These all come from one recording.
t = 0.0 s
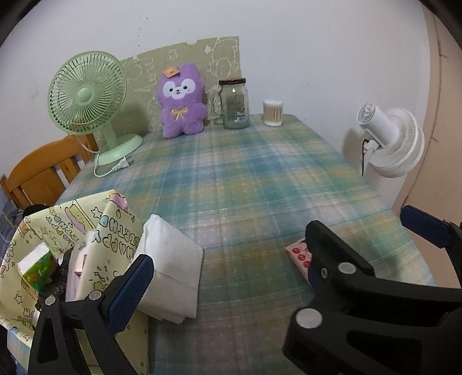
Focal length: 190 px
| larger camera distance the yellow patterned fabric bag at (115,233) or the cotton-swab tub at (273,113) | cotton-swab tub |
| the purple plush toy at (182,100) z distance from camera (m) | 0.448 |
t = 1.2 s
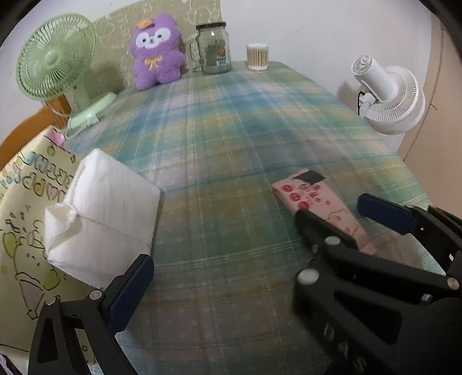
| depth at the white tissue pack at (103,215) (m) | 0.090 |
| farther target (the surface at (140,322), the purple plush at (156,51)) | purple plush at (156,51) |
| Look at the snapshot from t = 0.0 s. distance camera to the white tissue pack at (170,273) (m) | 0.134 |
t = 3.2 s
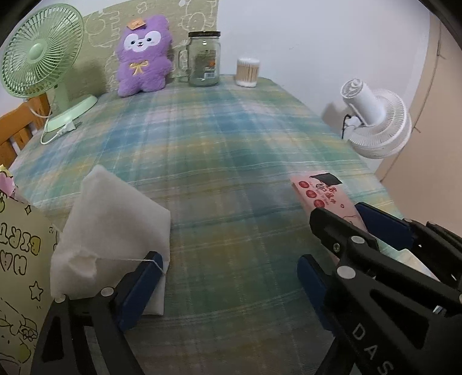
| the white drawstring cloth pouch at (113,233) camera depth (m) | 0.086 |
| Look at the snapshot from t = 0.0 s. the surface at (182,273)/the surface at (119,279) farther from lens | surface at (182,273) |
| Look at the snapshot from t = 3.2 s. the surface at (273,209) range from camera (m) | 0.156 |
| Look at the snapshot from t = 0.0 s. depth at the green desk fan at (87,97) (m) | 0.292 |
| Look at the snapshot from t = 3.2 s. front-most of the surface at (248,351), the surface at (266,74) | surface at (248,351) |
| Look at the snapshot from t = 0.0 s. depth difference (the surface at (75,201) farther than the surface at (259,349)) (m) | 0.030 |
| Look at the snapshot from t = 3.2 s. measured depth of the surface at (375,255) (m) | 0.054 |
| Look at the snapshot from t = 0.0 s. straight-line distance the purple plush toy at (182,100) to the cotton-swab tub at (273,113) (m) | 0.249 |
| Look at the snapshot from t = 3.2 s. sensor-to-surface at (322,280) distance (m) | 0.068 |
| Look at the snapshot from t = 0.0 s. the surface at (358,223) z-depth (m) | 0.207 |
